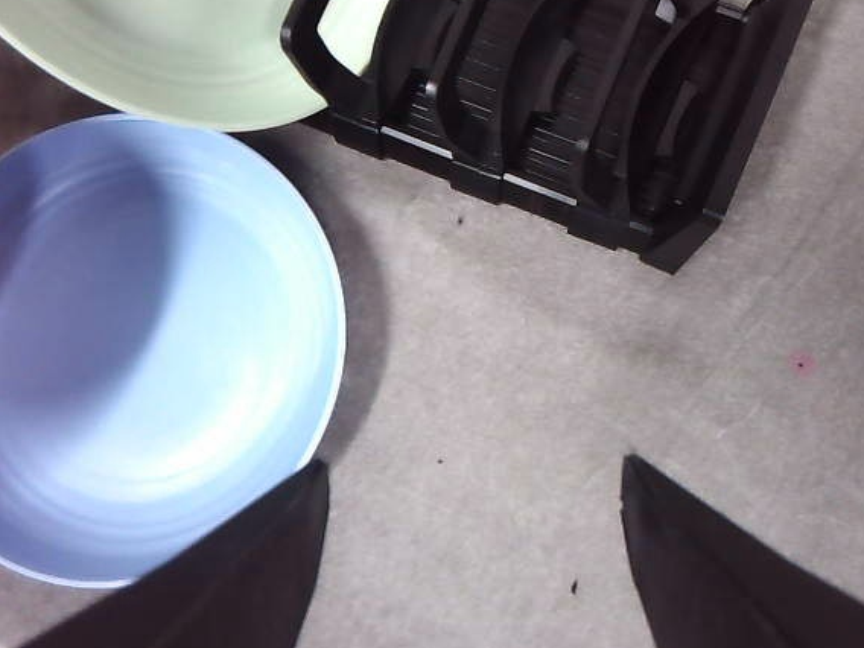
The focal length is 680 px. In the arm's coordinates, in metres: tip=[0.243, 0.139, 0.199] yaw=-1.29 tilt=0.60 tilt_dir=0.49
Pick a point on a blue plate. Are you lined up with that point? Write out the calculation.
Blue plate: pixel (160, 355)
Where the gripper would land if lowered vertically: (528, 472)
Error right in the image: about -0.162 m
Error up in the image: about 0.050 m
Image right, in the arm's axes = (cos(yaw), sin(yaw)) = (cos(-1.29), sin(-1.29)) = (0.277, -0.961)
Image up, in the arm's axes = (-sin(yaw), cos(yaw)) = (0.961, 0.277)
Move = error right * image right + error up * image up = -0.162 * (0.277, -0.961) + 0.050 * (0.961, 0.277) = (0.003, 0.170) m
New position = tip + move = (0.243, 0.139) + (0.003, 0.170) = (0.246, 0.309) m
Distance to move = sqrt(0.003^2 + 0.170^2) = 0.170 m
Lined up (within 0.02 m)? 0.170 >= 0.02, so no
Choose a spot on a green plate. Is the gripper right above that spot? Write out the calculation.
Green plate: pixel (163, 35)
Where the gripper would land if lowered vertically: (528, 472)
Error right in the image: about -0.141 m
Error up in the image: about 0.170 m
Image right, in the arm's axes = (cos(yaw), sin(yaw)) = (cos(-1.29), sin(-1.29)) = (0.277, -0.961)
Image up, in the arm's axes = (-sin(yaw), cos(yaw)) = (0.961, 0.277)
Move = error right * image right + error up * image up = -0.141 * (0.277, -0.961) + 0.170 * (0.961, 0.277) = (0.124, 0.183) m
New position = tip + move = (0.243, 0.139) + (0.124, 0.183) = (0.367, 0.322) m
Distance to move = sqrt(0.124^2 + 0.183^2) = 0.221 m
Lined up (within 0.02 m)? 0.221 >= 0.02, so no
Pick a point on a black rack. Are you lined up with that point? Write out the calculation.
Black rack: pixel (630, 142)
Where the gripper would land if lowered vertically: (528, 472)
Error right in the image: about 0.045 m
Error up in the image: about 0.134 m
Image right, in the arm's axes = (cos(yaw), sin(yaw)) = (cos(-1.29), sin(-1.29)) = (0.277, -0.961)
Image up, in the arm's axes = (-sin(yaw), cos(yaw)) = (0.961, 0.277)
Move = error right * image right + error up * image up = 0.045 * (0.277, -0.961) + 0.134 * (0.961, 0.277) = (0.141, -0.006) m
New position = tip + move = (0.243, 0.139) + (0.141, -0.006) = (0.384, 0.133) m
Distance to move = sqrt(0.141^2 + (-0.006)^2) = 0.141 m
Lined up (within 0.02 m)? 0.141 >= 0.02, so no
